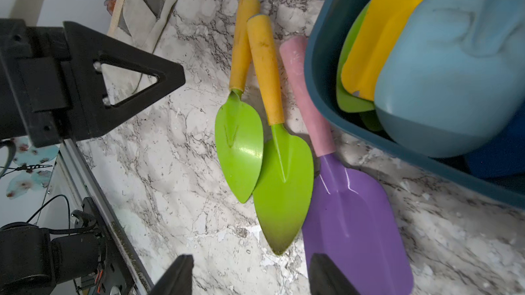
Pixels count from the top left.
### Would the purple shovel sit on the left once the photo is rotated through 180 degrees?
Yes.

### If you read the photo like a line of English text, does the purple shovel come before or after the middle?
After.

